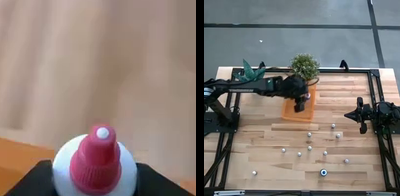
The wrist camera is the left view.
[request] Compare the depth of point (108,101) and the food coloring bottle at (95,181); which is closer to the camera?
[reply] food coloring bottle at (95,181)
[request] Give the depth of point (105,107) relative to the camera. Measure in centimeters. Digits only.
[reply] 33.0
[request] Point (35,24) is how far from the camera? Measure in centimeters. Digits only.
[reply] 38.6
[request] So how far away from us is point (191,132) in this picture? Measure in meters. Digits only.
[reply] 0.316
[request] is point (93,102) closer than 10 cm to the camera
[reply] nope
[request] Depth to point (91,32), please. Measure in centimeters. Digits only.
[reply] 37.6
